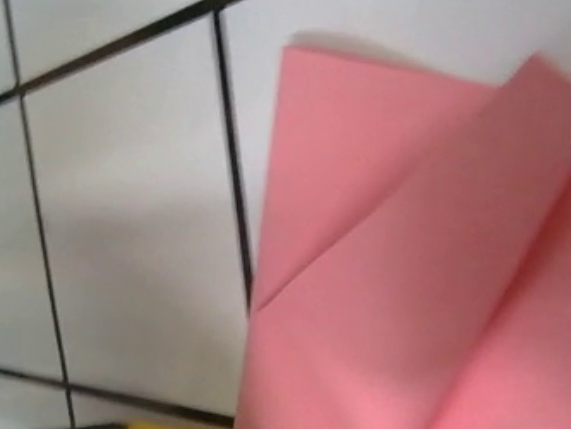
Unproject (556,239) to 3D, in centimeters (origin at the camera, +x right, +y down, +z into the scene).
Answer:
(4.3, 0.4, 10.8)

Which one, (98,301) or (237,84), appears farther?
(98,301)

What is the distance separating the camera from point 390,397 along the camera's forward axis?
0.439 ft

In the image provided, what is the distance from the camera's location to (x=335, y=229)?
0.458 feet

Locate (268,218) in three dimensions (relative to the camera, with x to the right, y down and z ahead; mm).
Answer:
(-4, 1, 153)

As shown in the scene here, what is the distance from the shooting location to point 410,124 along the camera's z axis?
12.5 cm

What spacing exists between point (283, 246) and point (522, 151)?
0.189 ft

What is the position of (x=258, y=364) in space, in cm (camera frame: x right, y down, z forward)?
(-0.7, 3.6, 16.0)

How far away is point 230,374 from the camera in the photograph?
0.168 meters

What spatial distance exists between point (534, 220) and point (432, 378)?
3.6cm

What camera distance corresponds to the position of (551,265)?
109 mm

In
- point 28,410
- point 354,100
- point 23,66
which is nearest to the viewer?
point 354,100

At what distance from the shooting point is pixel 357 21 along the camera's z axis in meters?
0.131

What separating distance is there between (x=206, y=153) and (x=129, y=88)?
0.035 metres

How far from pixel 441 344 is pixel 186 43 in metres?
0.093

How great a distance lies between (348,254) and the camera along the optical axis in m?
0.138

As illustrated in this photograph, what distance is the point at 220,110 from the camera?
0.160 m

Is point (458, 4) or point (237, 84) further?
point (237, 84)

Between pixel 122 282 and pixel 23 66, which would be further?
pixel 23 66

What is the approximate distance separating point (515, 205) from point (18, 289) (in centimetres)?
19.3

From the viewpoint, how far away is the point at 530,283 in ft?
0.366

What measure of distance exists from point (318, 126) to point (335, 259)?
0.090ft

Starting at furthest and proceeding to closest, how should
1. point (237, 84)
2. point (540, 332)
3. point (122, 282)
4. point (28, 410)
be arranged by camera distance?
point (28, 410), point (122, 282), point (237, 84), point (540, 332)
